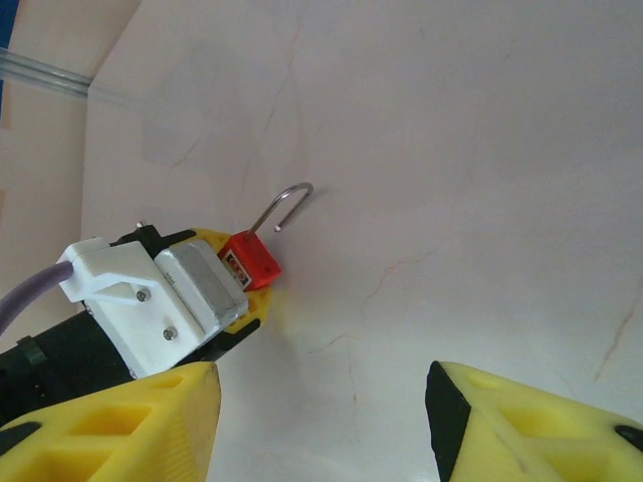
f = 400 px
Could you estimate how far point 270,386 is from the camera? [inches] 11.1 inches
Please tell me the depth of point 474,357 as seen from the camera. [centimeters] 17.7 centimeters
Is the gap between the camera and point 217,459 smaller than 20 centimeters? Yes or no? no
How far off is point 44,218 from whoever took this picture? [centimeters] 73.1 centimeters
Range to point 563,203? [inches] 6.2 inches
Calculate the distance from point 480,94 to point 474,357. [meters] 0.122 meters
